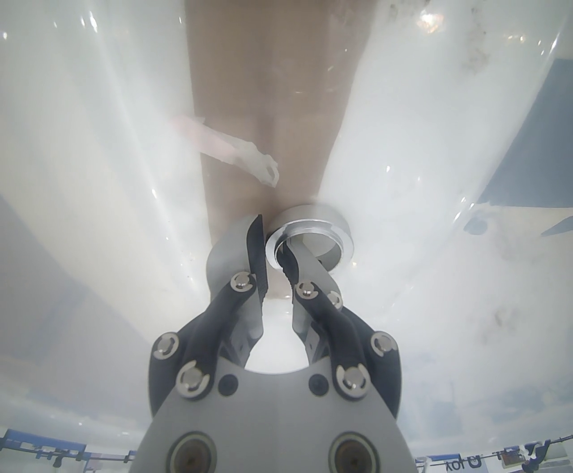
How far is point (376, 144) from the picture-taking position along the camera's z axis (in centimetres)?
9.6

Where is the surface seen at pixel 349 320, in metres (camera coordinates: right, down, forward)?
(0.028, 0.032, 0.081)

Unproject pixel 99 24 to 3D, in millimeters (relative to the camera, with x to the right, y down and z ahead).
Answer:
(-66, -79, 70)

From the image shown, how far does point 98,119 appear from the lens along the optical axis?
3.66 inches

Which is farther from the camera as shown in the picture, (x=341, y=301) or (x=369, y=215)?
(x=369, y=215)

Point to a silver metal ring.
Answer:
(333, 224)

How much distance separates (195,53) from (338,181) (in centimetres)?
8.1

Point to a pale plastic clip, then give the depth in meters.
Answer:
(237, 152), 0.102 meters

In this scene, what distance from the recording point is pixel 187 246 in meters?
0.146

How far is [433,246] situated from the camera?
5.28 inches

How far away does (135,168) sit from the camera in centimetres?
10.9

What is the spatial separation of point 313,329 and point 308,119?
0.284 feet

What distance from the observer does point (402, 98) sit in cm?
8.3

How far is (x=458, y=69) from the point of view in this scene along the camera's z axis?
75 millimetres

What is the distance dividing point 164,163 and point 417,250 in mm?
159

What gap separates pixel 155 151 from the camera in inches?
4.06

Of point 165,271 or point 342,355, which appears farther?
point 165,271

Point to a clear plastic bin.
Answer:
(112, 134)

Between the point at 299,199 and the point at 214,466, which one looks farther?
the point at 299,199

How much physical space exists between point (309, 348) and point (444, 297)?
5.62 inches
